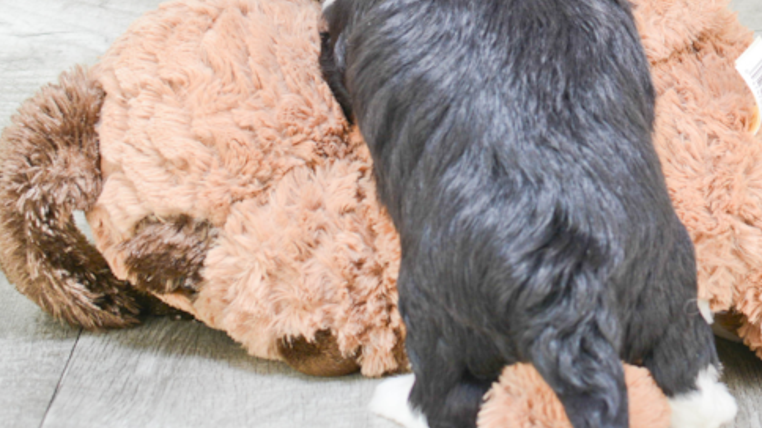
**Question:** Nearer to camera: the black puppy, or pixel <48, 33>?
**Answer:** black puppy

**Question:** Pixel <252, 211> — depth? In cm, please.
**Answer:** 63.0

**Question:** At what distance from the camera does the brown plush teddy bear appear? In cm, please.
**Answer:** 63.8

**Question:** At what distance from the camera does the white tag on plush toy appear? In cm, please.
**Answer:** 66.4

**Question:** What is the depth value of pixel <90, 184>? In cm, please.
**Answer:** 65.3

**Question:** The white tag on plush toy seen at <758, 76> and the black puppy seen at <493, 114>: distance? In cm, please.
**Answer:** 13.2

